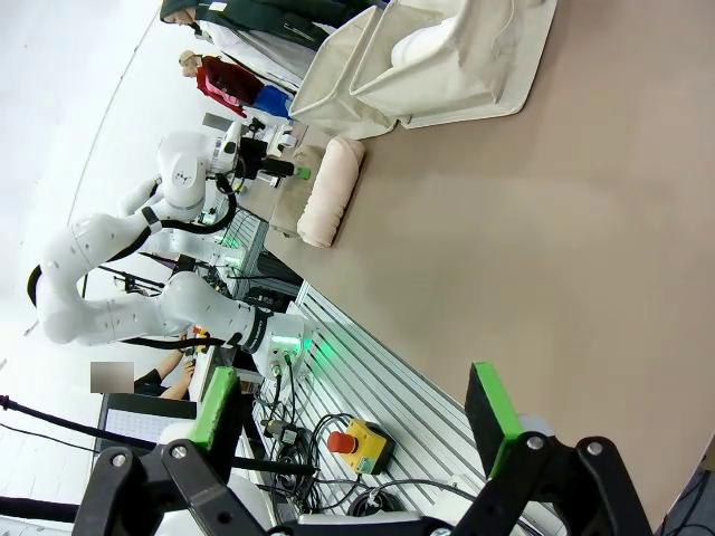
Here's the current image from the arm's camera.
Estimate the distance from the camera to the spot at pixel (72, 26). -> About 3.42 metres.
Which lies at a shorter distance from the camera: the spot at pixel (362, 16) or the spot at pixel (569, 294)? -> The spot at pixel (569, 294) is closer.
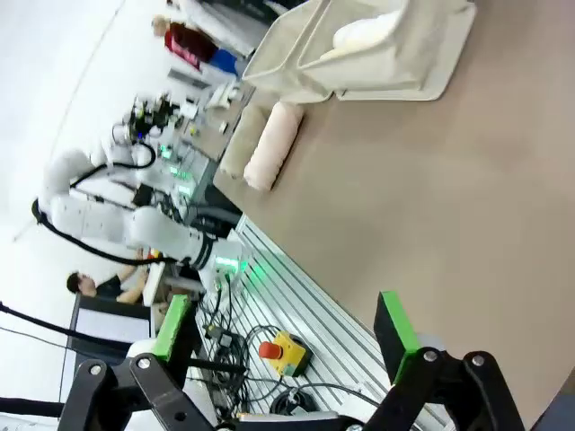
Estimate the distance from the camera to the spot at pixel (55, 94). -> About 3.61 metres.
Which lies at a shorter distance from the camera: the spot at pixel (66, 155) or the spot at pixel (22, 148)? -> The spot at pixel (66, 155) is closer.
